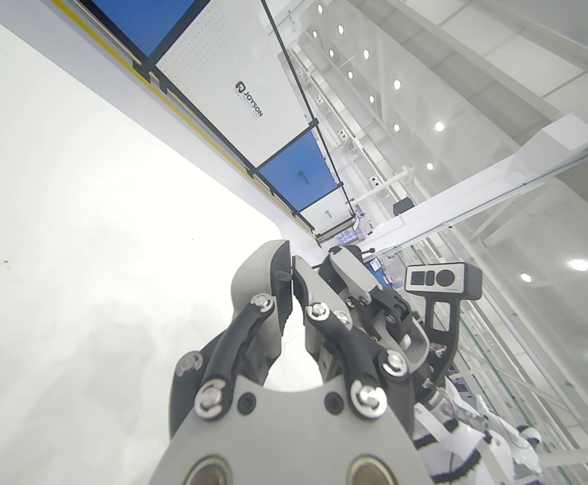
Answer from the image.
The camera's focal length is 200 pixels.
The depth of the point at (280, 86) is 1.459 m.
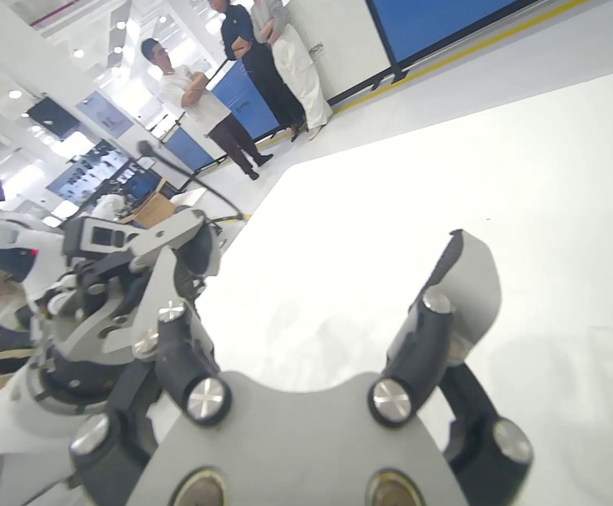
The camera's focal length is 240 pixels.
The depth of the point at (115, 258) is 0.163 m.
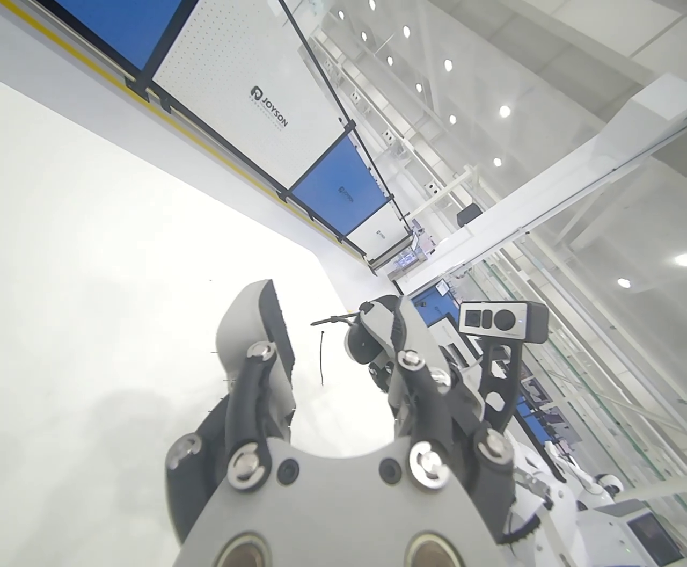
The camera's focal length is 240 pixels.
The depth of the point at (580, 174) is 2.179 m.
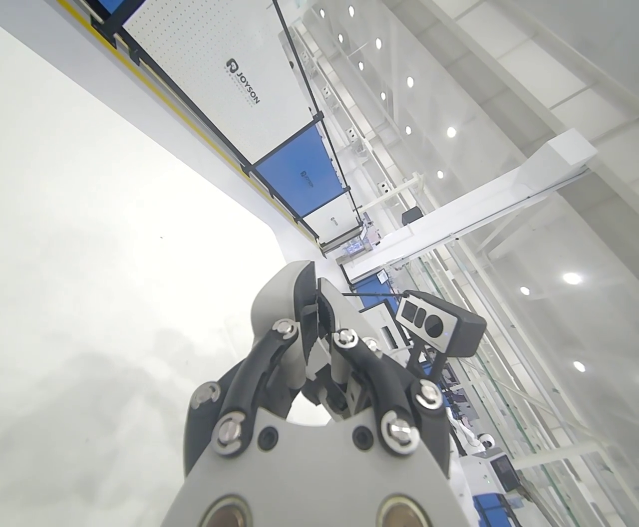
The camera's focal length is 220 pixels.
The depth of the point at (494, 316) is 3.995 m.
